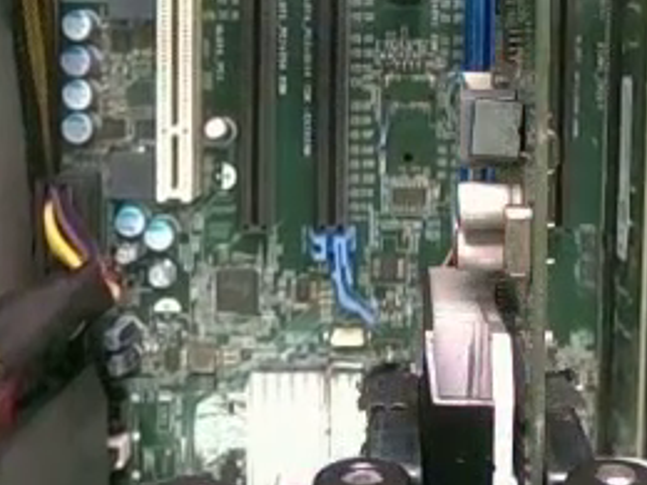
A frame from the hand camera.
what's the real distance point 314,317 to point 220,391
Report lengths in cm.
3.4
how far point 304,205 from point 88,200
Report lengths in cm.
5.7
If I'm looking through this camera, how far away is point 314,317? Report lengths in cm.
27.7
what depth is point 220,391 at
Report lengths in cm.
28.3
